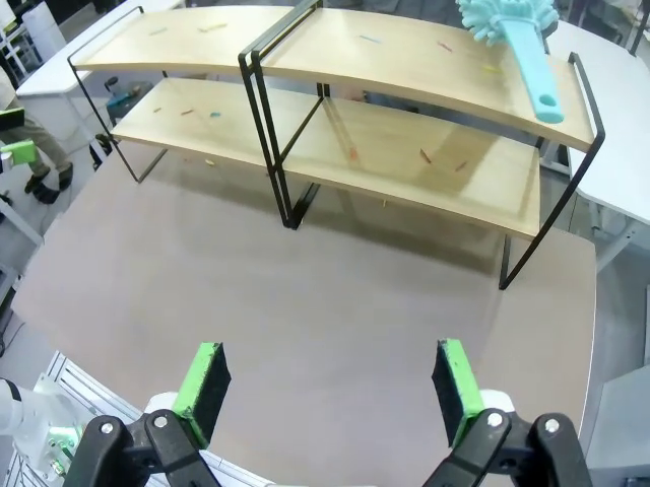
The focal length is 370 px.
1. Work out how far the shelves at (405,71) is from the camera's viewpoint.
About 36.9 cm.
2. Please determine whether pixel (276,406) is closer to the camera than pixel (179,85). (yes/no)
Yes.
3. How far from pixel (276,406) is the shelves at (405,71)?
About 49.0 cm.
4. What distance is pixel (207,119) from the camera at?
About 63.6 cm.
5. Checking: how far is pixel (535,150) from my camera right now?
About 53.7 cm.
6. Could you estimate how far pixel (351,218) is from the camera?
About 68.5 cm.
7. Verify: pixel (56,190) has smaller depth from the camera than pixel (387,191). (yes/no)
No.
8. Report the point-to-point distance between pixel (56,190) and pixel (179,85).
About 189.4 cm.
